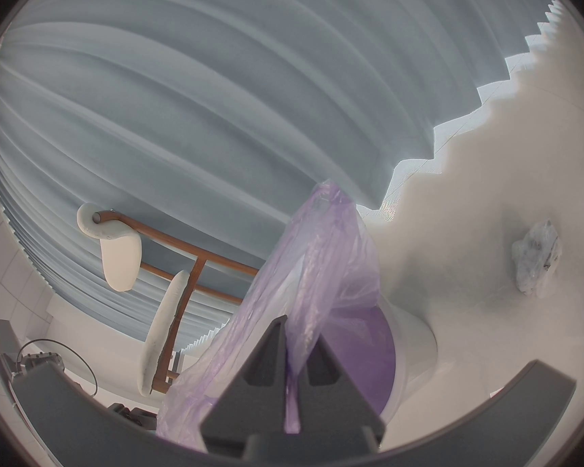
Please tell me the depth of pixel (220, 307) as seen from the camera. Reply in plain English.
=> Depth: 914 millimetres.
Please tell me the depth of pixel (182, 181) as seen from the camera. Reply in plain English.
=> Depth: 462 millimetres.
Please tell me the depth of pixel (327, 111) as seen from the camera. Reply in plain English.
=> Depth: 347 millimetres.
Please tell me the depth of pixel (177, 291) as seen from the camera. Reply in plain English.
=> Depth: 394 millimetres.
